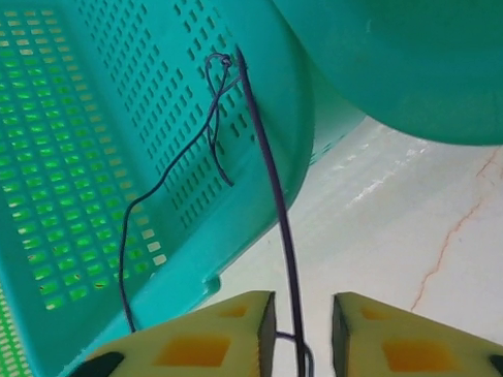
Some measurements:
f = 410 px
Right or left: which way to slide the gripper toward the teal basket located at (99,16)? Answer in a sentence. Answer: Compared with the jaws, the teal basket located at (99,16) is off to the left.
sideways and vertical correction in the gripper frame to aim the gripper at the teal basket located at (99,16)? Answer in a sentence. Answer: The sideways and vertical offset from the gripper's axis to the teal basket located at (99,16) is 164 mm to the left and 34 mm up.
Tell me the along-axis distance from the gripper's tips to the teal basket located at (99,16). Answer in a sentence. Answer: Only counting the approach direction, the teal basket located at (99,16) is forward of the fingertip plane by 272 mm.
